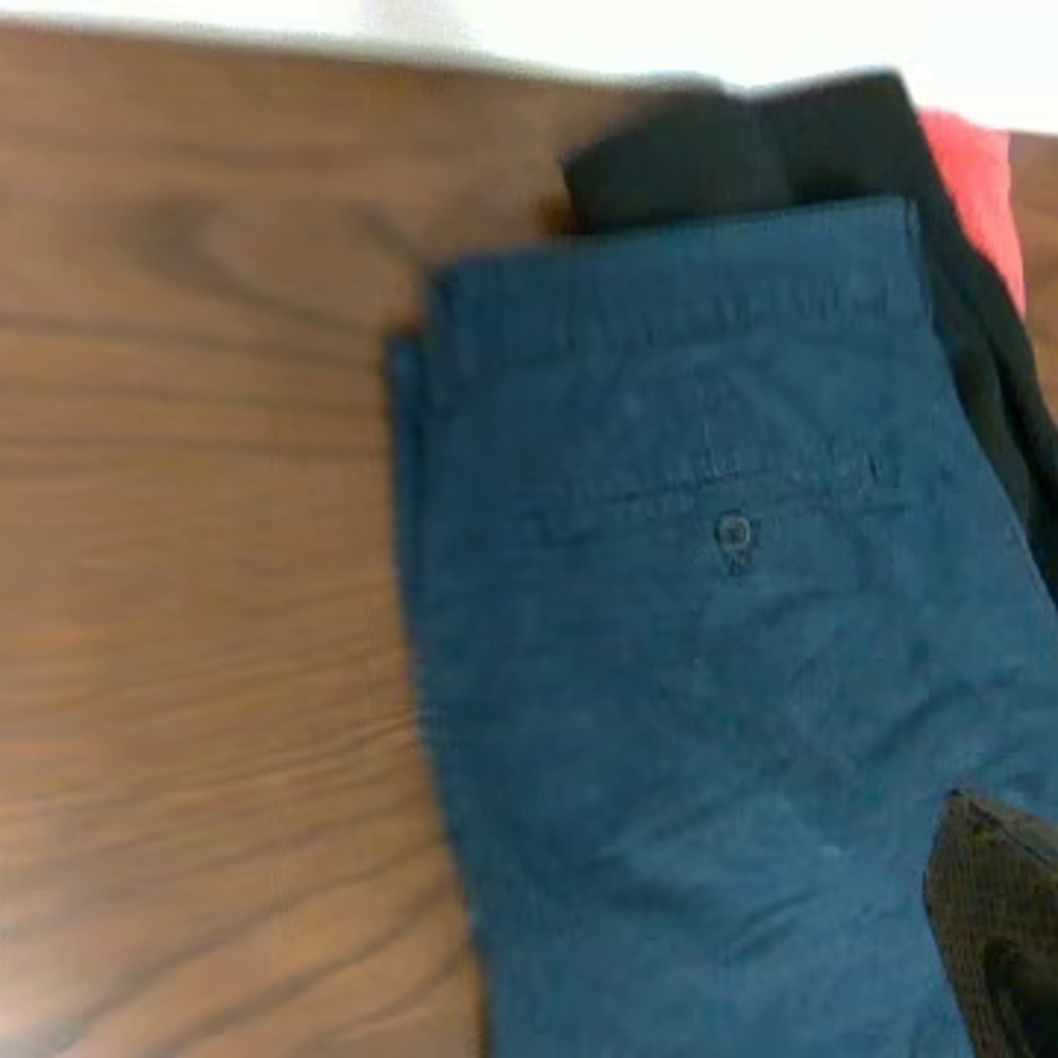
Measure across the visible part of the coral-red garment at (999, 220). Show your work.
Real size ≈ 7.9 cm
Edges: (960, 118), (1024, 285)
Size in the image = √((1024 − 960)² + (285 − 118)²) = 179 px
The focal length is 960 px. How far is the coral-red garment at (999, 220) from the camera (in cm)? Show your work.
Distance from the camera = focal length × real size / size in the image = 960 × 7.9 / 179 = 42.4 cm
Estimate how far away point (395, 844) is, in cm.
31.6
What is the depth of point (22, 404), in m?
0.294
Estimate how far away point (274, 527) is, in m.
0.316
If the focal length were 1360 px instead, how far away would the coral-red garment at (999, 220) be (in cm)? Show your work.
Distance from the camera = focal length × real size / size in the image = 1360 × 7.9 / 179 = 60.0 cm
